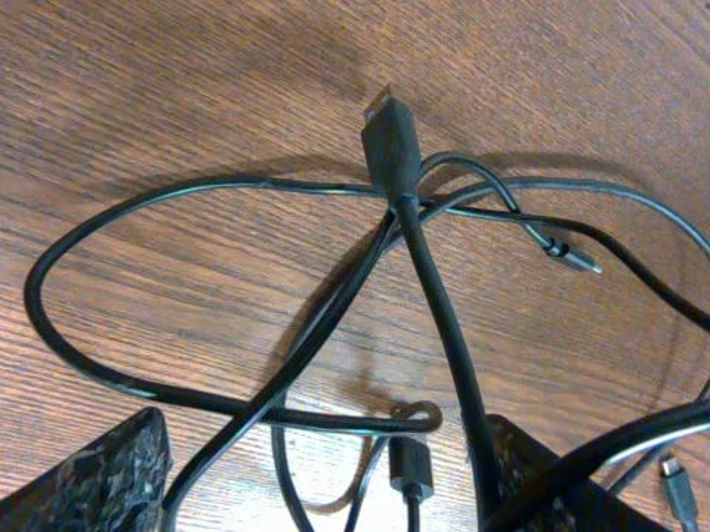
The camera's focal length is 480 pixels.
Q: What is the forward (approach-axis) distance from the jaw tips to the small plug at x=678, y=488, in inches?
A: Roughly 3.7 in.
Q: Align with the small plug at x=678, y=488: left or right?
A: Right.
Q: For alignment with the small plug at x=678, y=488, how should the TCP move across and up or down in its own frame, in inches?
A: Right 6.8 in and down 5.2 in.
